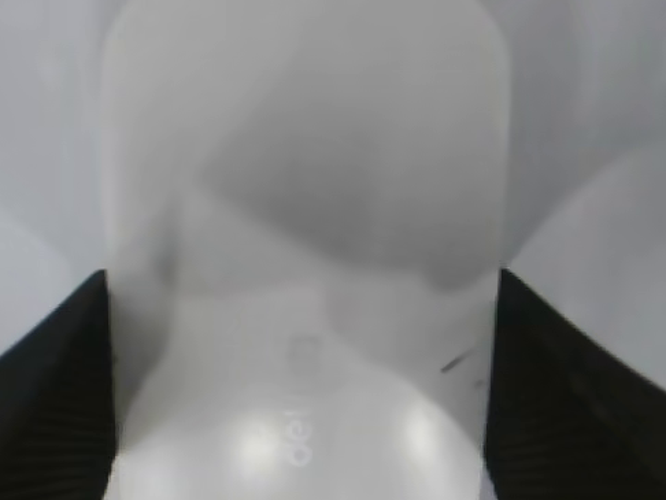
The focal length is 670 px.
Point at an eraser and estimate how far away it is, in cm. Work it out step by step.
Pixel: (304, 236)
Edge pixels: (111, 246), (499, 246)
Span in the image = 499 - 111 = 388 px
True span ≈ 5.8 cm
Distance = focal length · true span / span in the image = 670 · 5.8 / 388 = 10.0 cm
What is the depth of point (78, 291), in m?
0.105
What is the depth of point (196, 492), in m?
0.114
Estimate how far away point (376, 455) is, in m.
0.112
